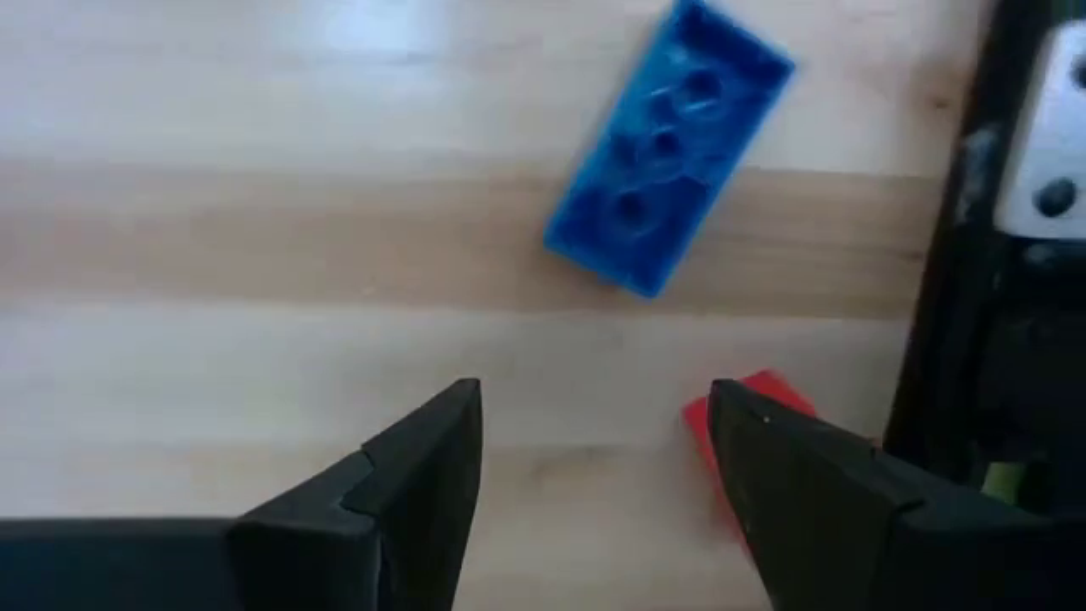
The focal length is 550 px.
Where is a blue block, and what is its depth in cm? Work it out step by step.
Location: (710, 77)
Edge pixels: (611, 115), (725, 182)
Apparent size = √((725 − 611)² + (182 − 115)²) = 132 px
True size ≈ 3.2 cm
Distance = focal length × true size / apparent size = 550 × 3.2 / 132 = 13.3 cm
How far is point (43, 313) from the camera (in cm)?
15.2
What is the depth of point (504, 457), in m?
0.176
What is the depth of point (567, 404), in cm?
17.2
